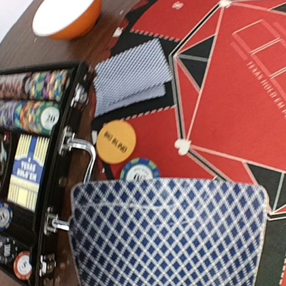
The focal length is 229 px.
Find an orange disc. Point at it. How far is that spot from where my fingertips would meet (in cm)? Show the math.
Where the fingertips would meet: at (166, 270), depth ≈ 9.3 cm
Orange disc: at (116, 141), depth ≈ 24.8 cm
Forward = object depth - fingertip depth = 24.8 - 9.3 = 15.5 cm
Right of the fingertips ≈ -5.3 cm
Down from the fingertips ≈ -6.5 cm
Total distance = √(forward² + right² + down²) = √(15.5² + (-5.3)² + (-6.5)²) = 17.6 cm
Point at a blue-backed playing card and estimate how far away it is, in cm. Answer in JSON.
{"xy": [165, 246], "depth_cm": 6.1}
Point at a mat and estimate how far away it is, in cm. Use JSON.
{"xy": [281, 85], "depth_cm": 21.7}
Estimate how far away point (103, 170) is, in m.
0.250
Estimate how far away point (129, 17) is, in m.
0.286
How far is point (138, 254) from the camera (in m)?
0.062
